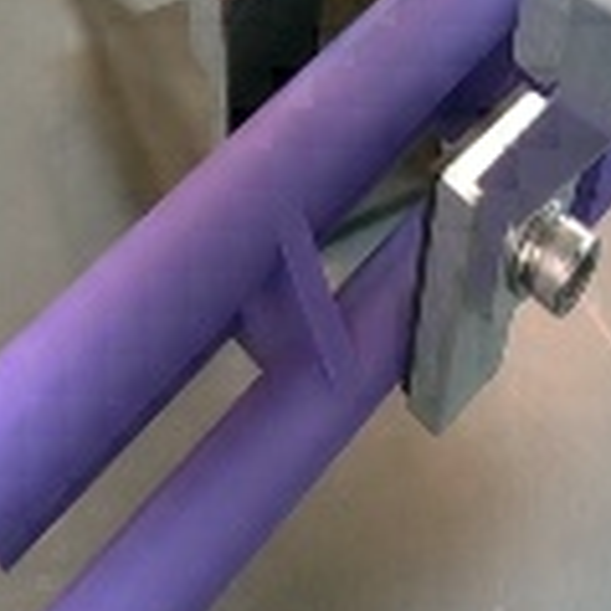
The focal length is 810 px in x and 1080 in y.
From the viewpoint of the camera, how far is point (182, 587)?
0.113m

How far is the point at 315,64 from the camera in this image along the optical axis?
0.134 metres

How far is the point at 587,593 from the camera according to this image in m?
0.223

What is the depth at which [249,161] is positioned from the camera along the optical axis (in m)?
0.123

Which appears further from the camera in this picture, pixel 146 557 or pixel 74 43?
pixel 74 43

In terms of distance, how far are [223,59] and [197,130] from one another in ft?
0.550

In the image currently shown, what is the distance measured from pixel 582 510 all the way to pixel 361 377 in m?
0.134

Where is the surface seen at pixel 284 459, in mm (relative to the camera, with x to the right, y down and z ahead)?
(-3, 18, 123)

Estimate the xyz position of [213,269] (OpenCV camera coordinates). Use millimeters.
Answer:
(-13, -4, 118)

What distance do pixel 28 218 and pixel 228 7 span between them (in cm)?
18.0

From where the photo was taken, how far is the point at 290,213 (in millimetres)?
124

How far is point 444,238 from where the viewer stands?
11.5 cm

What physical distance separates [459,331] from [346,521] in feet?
0.408

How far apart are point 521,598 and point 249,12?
14.5cm

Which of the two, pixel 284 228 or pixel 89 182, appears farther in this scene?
pixel 89 182

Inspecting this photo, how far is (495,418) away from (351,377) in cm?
13.7

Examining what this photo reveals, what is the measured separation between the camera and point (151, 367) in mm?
112

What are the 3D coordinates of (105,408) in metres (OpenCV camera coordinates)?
(-0.027, 0.011, 0.108)

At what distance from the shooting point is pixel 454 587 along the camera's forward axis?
0.224 m

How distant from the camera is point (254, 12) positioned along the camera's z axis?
0.146 metres

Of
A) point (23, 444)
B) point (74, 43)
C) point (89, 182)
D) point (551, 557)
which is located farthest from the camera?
point (74, 43)

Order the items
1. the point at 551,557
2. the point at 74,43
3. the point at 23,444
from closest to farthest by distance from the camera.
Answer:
1. the point at 23,444
2. the point at 551,557
3. the point at 74,43

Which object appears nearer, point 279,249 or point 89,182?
point 279,249
